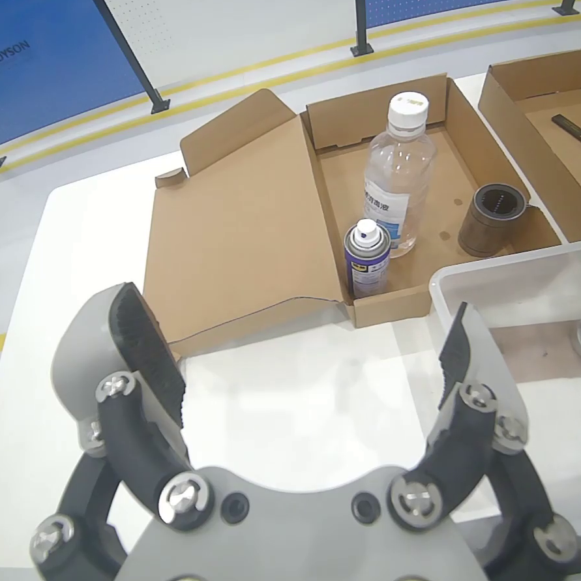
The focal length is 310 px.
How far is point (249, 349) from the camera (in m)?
0.369
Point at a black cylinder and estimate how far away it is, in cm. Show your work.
Position in the image: (490, 220)
Endpoints: (467, 209), (512, 230)
Span in pixels = sqrt((512 - 467)^2 + (230 - 209)^2) = 50 px
Physical span: about 4.9 cm
Distance from the camera = focal length * physical span / span in pixels = 310 * 4.9 / 50 = 30.4 cm
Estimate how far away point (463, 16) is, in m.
2.061
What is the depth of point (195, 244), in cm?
43.0
